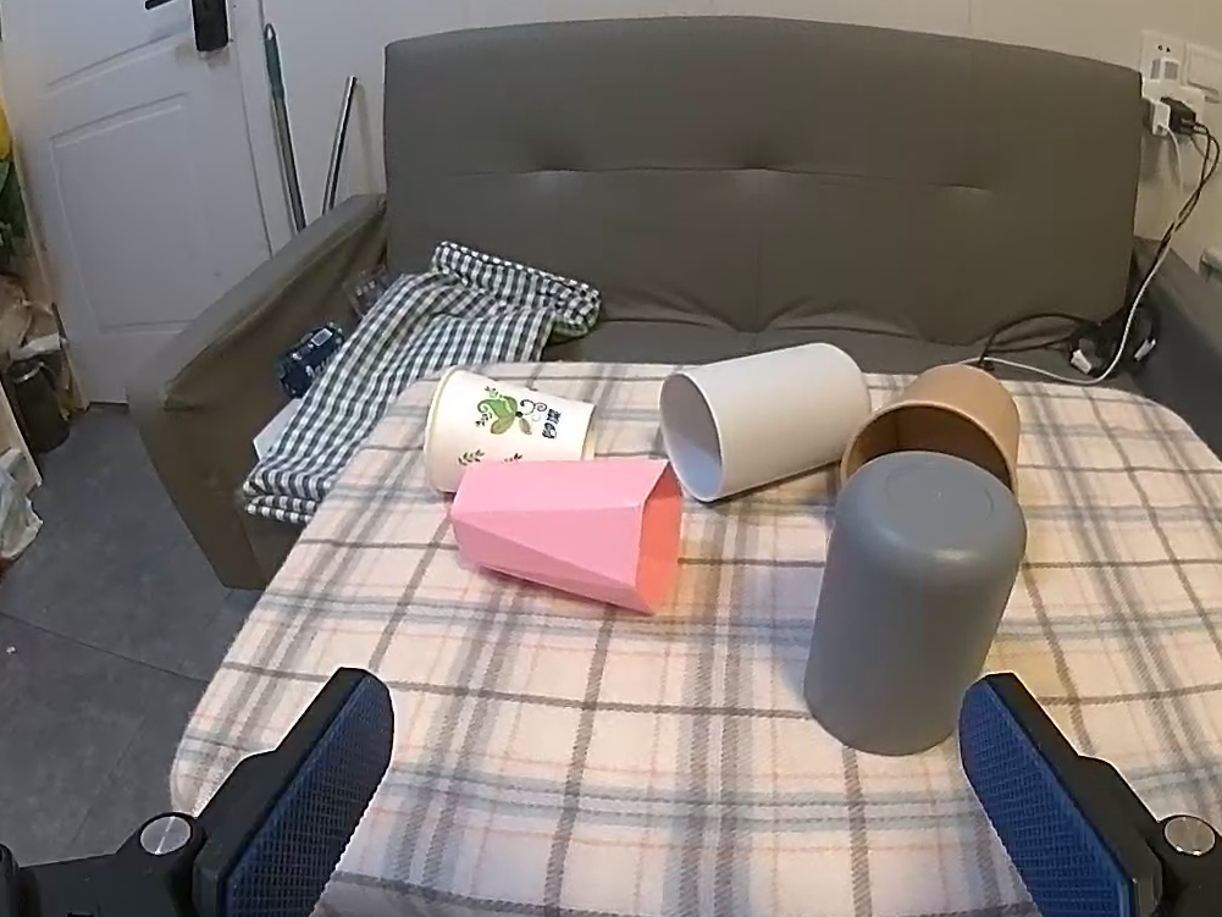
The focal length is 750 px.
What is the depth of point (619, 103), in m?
0.961
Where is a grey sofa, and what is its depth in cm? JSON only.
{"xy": [764, 184], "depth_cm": 98.2}
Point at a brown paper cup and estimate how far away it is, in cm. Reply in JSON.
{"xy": [933, 416], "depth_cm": 34.4}
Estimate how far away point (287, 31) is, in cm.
102.3
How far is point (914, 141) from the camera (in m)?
0.924
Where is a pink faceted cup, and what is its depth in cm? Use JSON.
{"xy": [569, 532], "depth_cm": 31.3}
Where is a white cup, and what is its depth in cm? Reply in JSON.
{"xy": [764, 416], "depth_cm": 37.7}
